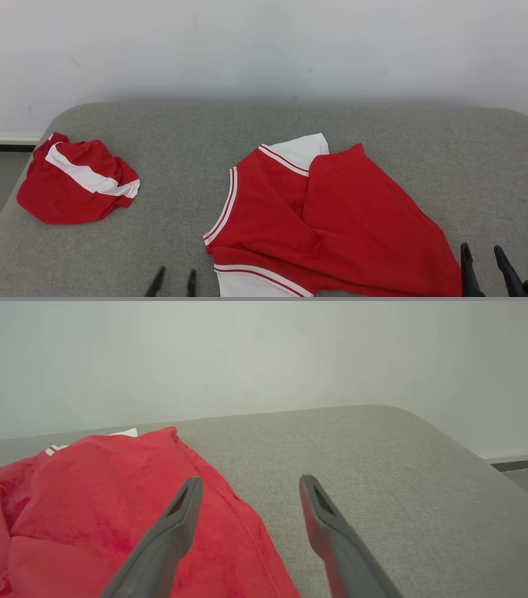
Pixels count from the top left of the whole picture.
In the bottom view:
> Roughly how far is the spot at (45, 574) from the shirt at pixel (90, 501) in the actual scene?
7.1 cm
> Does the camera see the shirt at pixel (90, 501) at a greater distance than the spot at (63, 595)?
yes
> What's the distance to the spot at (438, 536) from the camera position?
20.9 cm
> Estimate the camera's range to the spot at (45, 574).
16.8 cm
